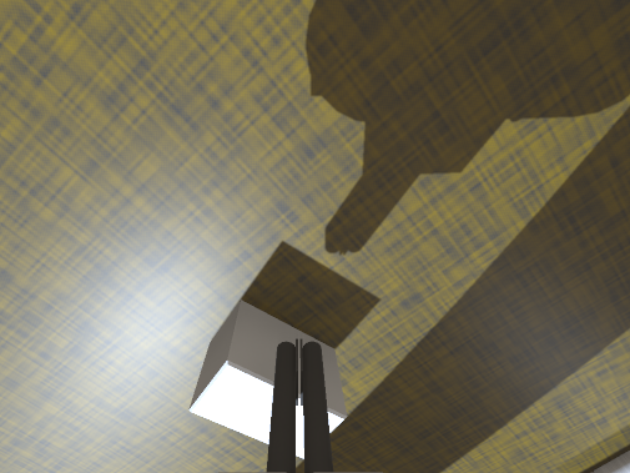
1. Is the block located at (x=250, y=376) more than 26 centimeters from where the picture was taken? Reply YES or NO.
NO
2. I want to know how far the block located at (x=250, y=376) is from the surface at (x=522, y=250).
13.5 centimeters
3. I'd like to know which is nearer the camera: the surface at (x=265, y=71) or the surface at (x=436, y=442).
the surface at (x=265, y=71)
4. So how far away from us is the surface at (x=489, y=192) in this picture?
14.4 centimeters
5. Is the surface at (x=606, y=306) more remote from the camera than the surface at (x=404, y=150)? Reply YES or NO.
YES
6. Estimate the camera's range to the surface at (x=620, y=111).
13.4 centimeters
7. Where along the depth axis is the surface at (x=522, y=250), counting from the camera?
15.7 centimeters
